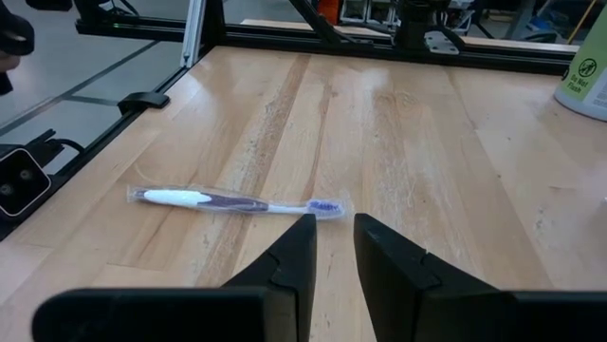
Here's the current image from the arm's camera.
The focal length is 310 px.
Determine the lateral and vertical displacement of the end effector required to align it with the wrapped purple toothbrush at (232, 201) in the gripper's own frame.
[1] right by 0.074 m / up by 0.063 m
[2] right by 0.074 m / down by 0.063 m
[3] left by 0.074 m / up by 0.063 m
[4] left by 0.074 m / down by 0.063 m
4
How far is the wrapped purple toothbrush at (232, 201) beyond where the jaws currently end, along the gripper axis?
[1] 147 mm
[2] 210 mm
1
